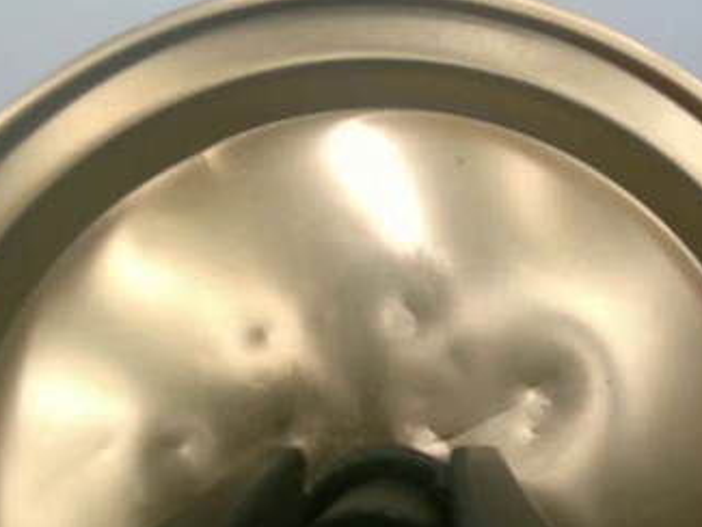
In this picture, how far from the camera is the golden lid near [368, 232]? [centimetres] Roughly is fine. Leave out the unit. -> 14
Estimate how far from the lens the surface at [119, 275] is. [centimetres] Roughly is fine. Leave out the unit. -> 14
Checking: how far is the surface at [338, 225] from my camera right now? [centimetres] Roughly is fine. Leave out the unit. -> 14
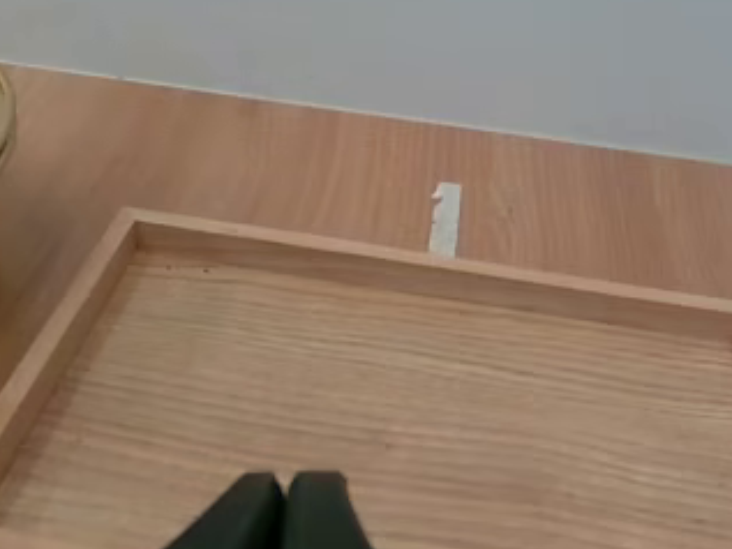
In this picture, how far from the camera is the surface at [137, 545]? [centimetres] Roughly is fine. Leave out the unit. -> 26
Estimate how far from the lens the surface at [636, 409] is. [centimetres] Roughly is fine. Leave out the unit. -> 31
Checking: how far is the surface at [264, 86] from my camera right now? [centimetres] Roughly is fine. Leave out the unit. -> 49
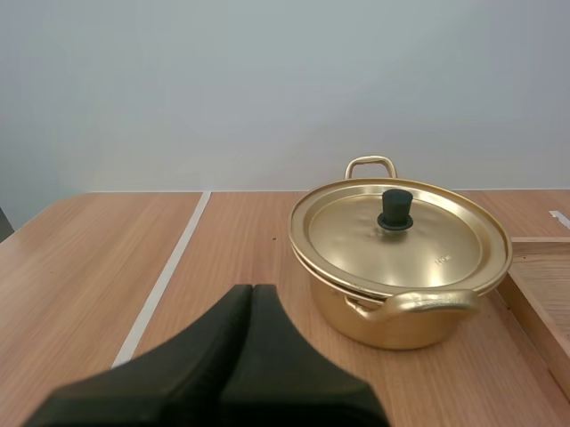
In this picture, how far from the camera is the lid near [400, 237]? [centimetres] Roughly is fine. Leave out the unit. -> 26
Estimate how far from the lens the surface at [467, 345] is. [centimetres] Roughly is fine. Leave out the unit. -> 26
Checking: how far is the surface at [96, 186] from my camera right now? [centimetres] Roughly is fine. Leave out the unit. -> 51
